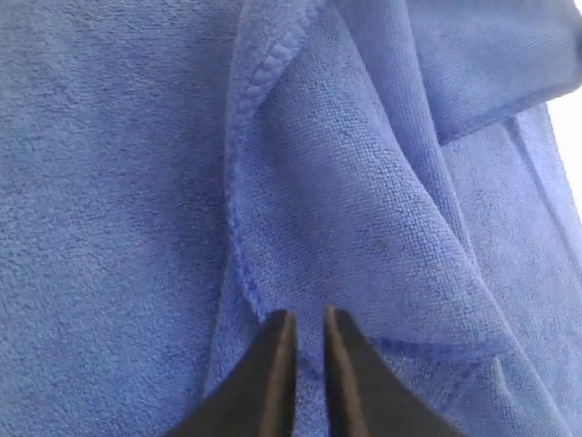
**Would the gripper still be short of the blue towel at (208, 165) after advancing 3 in in the direction it points?
(A) No
(B) Yes**
A

**Looking at the image, is the blue towel situated on the gripper's left or right?
(A) right
(B) left**
B

